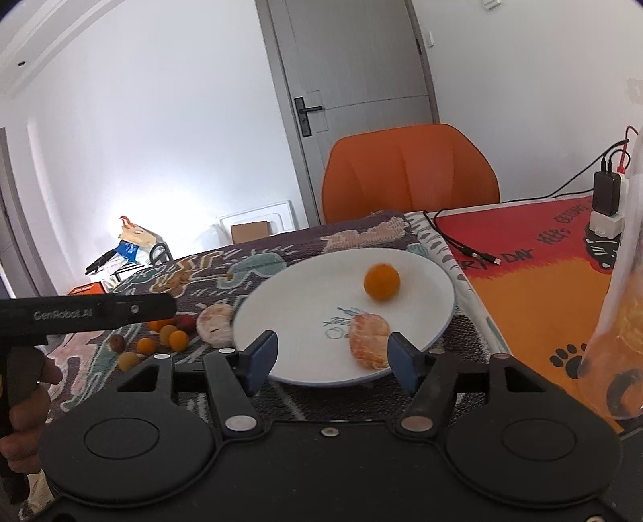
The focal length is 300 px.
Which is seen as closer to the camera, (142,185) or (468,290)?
(468,290)

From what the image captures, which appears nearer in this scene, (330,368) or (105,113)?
(330,368)

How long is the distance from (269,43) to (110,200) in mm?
1535

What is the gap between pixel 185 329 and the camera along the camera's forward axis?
32.9 cm

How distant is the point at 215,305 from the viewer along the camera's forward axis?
35.6cm

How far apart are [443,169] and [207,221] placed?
1.521m

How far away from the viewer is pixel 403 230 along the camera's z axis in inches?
17.46

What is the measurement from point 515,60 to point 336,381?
1.064 m

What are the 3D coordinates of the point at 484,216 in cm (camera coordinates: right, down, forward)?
(27.1, -8.8, 47.5)

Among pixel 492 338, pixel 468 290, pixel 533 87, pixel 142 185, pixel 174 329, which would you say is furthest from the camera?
pixel 142 185

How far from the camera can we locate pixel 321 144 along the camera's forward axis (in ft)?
5.275

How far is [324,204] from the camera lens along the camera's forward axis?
0.733 m

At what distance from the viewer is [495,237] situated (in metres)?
0.403

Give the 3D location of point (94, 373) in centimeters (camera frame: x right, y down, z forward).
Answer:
(-31.2, 14.1, 28.4)

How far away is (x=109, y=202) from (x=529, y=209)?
237.9 cm

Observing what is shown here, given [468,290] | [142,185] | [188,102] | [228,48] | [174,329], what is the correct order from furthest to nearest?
[142,185], [188,102], [228,48], [174,329], [468,290]

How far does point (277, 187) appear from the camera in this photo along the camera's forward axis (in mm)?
1716

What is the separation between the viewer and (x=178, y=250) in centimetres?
188.3

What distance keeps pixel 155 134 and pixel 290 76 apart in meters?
0.933

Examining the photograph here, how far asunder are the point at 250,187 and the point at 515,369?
179.7 cm

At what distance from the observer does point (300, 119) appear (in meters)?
1.544

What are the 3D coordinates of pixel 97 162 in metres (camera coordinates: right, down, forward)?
(-1.689, -0.753, 1.574)

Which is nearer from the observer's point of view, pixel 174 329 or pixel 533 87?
pixel 174 329
